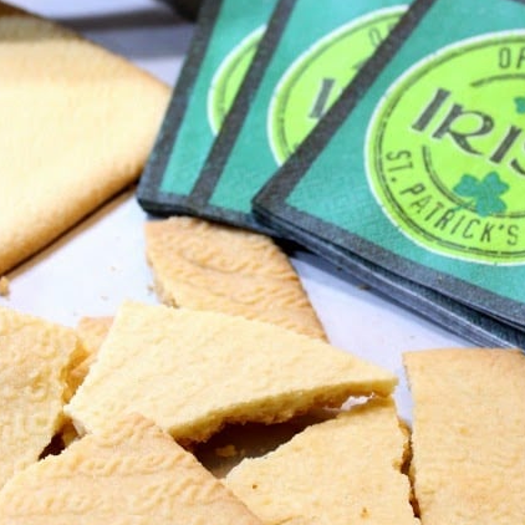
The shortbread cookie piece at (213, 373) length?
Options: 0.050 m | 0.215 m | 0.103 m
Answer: 0.103 m
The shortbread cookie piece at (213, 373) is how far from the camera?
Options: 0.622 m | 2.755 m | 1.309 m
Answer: 0.622 m
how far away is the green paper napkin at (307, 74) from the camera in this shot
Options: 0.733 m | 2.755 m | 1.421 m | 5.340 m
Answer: 0.733 m
